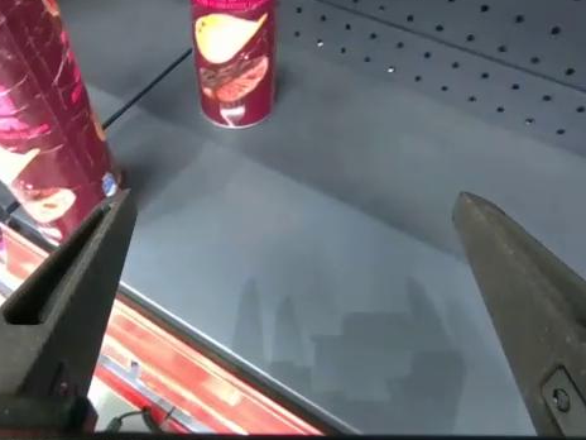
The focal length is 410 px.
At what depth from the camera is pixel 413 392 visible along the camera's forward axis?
237 mm

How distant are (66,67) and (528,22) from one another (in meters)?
0.305

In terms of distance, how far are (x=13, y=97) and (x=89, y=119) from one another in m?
0.044

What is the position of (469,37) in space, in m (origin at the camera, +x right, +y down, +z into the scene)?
(0.136, -0.142, 0.335)

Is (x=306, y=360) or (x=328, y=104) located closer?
(x=306, y=360)

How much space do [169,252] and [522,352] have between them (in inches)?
8.55

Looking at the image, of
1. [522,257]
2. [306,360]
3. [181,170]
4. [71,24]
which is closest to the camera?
[522,257]

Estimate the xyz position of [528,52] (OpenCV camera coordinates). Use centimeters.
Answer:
(17.3, -12.4, 32.1)

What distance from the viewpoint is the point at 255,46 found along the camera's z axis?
10.86 inches

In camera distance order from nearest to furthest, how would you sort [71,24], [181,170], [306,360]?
[306,360] → [181,170] → [71,24]

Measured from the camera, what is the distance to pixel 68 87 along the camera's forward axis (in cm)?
18.0

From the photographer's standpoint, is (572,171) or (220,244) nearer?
(220,244)

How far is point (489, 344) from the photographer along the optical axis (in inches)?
10.15

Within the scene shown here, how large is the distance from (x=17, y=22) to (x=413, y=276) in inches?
9.77

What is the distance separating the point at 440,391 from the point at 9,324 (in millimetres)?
227

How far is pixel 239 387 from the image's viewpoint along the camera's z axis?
0.234m

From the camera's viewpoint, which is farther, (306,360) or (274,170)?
(274,170)

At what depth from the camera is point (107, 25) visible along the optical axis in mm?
403

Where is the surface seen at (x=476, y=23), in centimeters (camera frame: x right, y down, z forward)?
(13.7, -14.7, 32.3)

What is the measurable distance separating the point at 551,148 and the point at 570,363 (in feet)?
1.074

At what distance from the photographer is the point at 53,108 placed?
177mm

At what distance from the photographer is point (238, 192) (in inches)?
11.84

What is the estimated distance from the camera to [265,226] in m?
0.287
